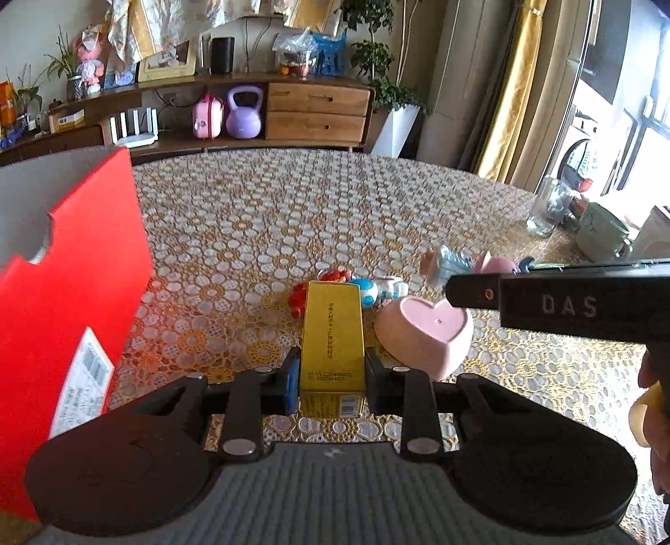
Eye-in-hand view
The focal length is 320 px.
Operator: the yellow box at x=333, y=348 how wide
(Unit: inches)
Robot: 1.1 in
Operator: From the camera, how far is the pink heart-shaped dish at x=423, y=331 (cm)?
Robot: 19.3 cm
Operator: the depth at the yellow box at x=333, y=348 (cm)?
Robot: 14.1 cm
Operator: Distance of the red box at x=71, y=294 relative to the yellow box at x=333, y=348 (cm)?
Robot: 13.4 cm
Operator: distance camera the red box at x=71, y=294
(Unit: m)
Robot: 0.115 m
